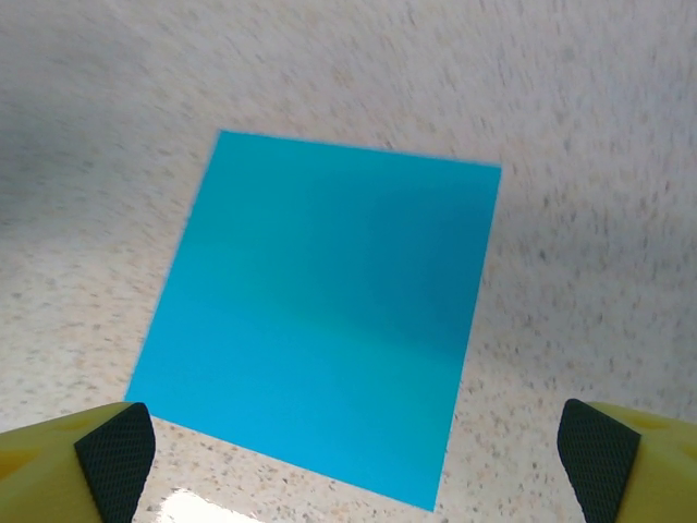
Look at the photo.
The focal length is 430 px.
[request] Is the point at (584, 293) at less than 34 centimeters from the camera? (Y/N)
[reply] Y
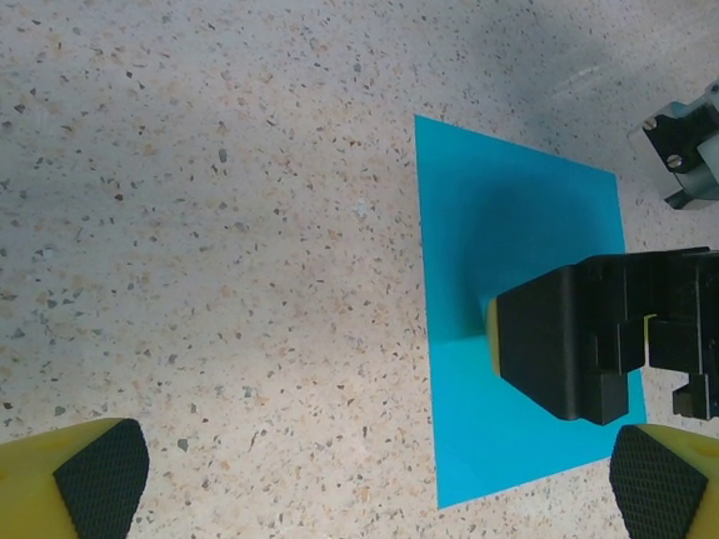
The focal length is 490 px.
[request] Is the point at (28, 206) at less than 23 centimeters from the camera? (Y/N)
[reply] Y
